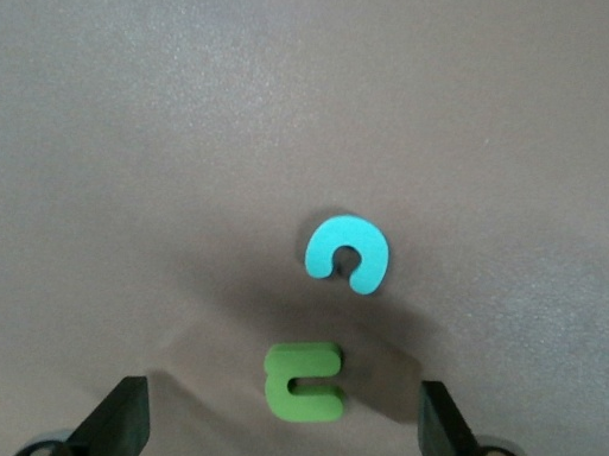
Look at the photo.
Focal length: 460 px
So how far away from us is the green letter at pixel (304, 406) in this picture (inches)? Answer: I'd say 5.7 inches.
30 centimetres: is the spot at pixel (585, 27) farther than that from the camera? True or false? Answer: False.
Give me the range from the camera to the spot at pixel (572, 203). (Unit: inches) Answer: It's about 5.6 inches away.
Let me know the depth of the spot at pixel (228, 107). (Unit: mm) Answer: It's roughly 144 millimetres from the lens.
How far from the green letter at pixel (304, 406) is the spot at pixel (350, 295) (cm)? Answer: They're about 3.8 centimetres apart.
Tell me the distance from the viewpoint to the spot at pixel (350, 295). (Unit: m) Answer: Approximately 0.148 metres.
